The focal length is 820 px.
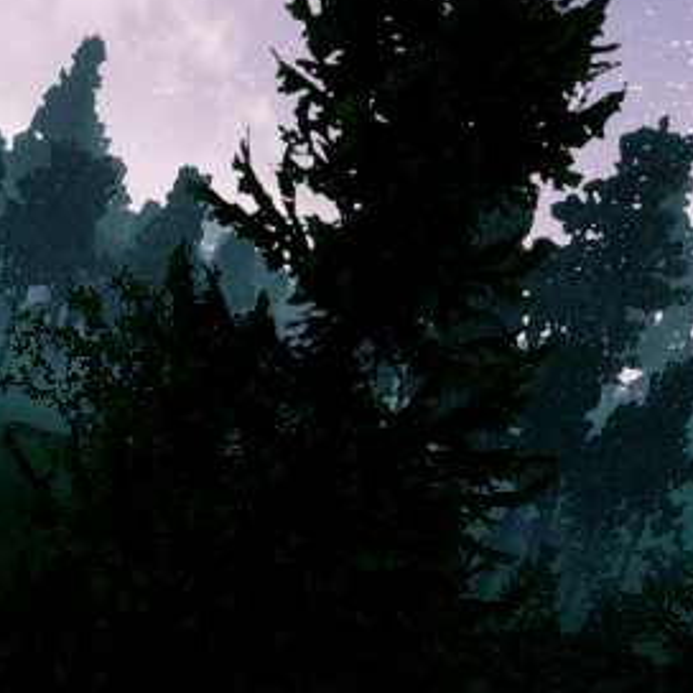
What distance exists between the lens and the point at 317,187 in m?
14.1

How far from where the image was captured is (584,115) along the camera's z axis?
11.4m

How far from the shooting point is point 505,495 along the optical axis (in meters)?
11.2

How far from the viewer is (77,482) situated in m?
11.8

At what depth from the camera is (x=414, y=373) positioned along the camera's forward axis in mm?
13642
